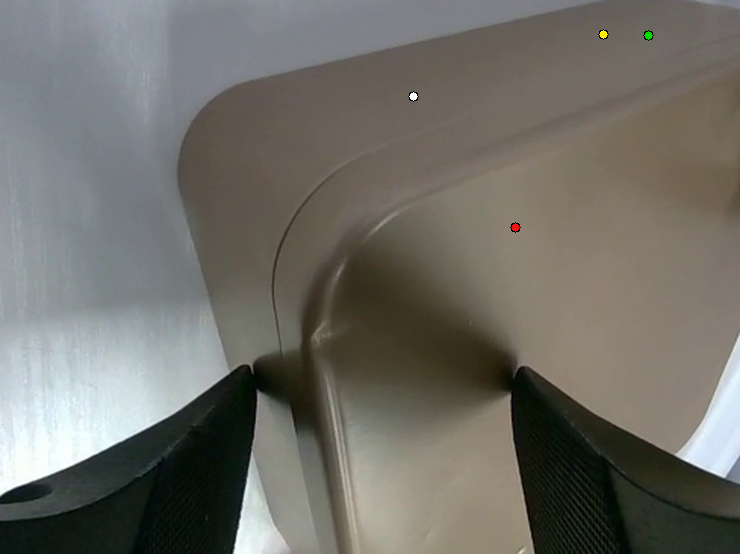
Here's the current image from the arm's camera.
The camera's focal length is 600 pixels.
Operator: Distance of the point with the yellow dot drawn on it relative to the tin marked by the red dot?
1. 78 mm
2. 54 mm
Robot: 1
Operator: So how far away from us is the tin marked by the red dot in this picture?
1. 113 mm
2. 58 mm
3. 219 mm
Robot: 1
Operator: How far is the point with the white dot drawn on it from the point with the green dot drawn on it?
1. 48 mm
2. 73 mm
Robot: 2
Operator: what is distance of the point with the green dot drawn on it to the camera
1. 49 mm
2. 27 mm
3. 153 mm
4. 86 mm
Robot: 3
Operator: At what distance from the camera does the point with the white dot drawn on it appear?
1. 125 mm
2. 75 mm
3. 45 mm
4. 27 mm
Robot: 1
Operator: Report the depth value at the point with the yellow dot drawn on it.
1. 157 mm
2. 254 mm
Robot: 1
